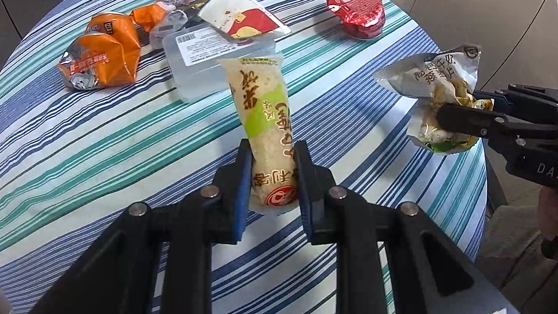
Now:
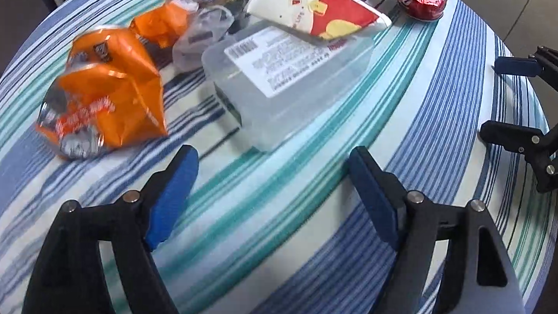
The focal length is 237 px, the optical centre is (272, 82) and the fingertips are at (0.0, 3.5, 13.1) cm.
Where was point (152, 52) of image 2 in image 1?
[140, 34]
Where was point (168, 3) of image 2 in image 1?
[155, 3]
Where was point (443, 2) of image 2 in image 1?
[379, 25]
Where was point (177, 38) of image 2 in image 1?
[153, 26]
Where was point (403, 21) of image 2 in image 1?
[336, 37]
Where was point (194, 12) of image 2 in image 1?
[169, 11]
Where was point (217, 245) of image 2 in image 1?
[141, 152]
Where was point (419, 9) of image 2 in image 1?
[351, 28]
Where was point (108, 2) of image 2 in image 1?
out of view
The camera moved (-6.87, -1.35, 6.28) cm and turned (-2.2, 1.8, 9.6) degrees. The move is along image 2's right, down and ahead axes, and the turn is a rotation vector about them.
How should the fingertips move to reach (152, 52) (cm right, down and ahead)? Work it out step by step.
In image 1: (140, 34)
Lens distortion: too large to triangulate
Depth by eye ~ 16.3 cm
Right of the camera ~ -9.2 cm
Down from the camera ~ -2.2 cm
Offset = (right, down, depth) - fingertips = (-9.2, -2.2, 16.3) - (0.0, 3.5, 13.1) = (-9.2, -5.7, 3.2) cm
Between the fingers? no
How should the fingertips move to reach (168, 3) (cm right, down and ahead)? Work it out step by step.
In image 1: (155, 3)
Lens distortion: too large to triangulate
Depth by eye ~ 13.9 cm
Right of the camera ~ -6.9 cm
Down from the camera ~ -5.2 cm
Offset = (right, down, depth) - fingertips = (-6.9, -5.2, 13.9) - (0.0, 3.5, 13.1) = (-6.9, -8.7, 0.8) cm
Between the fingers? no
